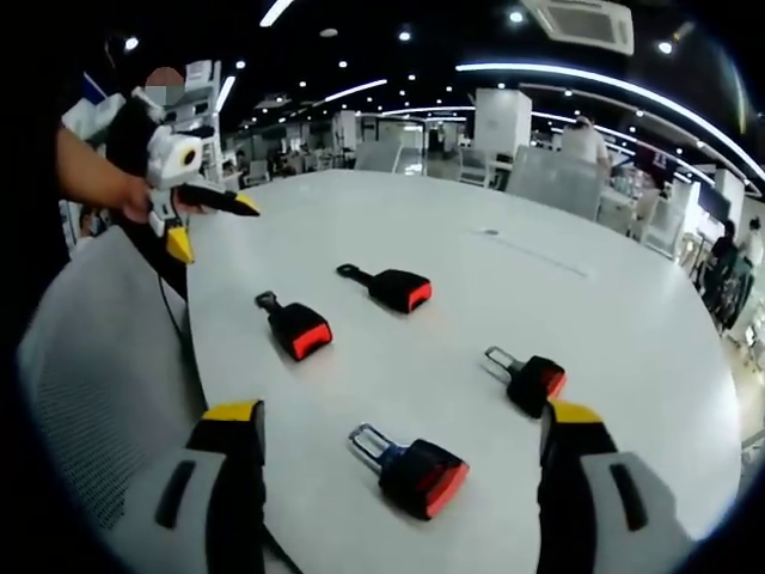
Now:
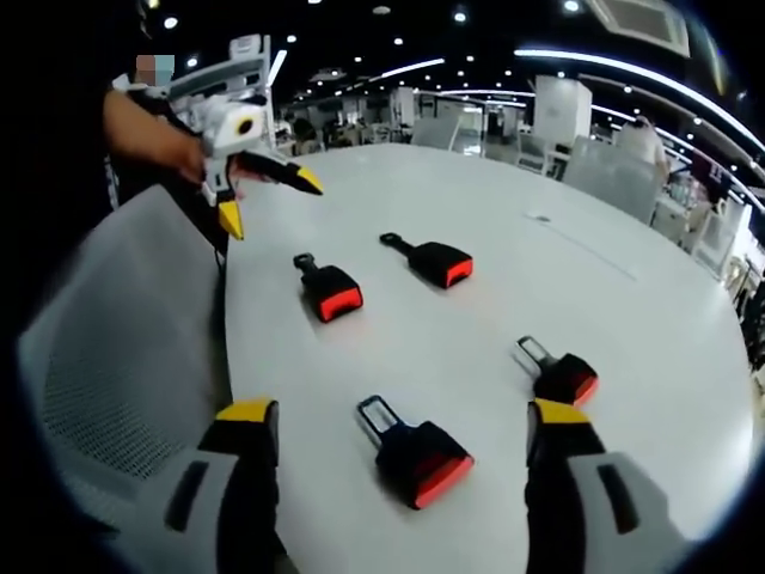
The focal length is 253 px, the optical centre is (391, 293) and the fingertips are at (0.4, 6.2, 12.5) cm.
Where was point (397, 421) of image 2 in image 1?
[389, 444]
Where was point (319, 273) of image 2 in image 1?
[285, 311]
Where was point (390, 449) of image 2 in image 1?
[389, 470]
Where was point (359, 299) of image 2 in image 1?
[328, 334]
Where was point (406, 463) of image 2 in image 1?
[408, 480]
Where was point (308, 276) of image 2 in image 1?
[275, 316]
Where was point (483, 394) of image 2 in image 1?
[461, 406]
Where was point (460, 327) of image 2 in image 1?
[428, 348]
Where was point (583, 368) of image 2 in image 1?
[551, 367]
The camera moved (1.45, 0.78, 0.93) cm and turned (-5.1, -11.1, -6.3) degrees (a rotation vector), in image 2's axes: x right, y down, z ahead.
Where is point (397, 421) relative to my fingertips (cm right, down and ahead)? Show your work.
Same point in image 1: (389, 444)
Lens distortion: too large to triangulate
Depth ≈ 16.3 cm
Right of the camera ≈ 0.4 cm
Down from the camera ≈ 9.1 cm
Offset = (right, down, depth) − fingertips = (0.4, 9.1, 16.3) − (0.4, 6.2, 12.5) = (0.0, 2.9, 3.8) cm
If I closed now, would that point be between the fingertips? no
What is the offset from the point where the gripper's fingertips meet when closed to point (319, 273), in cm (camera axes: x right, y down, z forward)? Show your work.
Same point in image 1: (285, 311)
Lens distortion: too large to triangulate
Depth ≈ 27.1 cm
Right of the camera ≈ -7.9 cm
Down from the camera ≈ -2.2 cm
Offset = (right, down, depth) − fingertips = (-7.9, -2.2, 27.1) − (0.4, 6.2, 12.5) = (-8.3, -8.4, 14.6) cm
If I closed now, would that point be between the fingertips? no
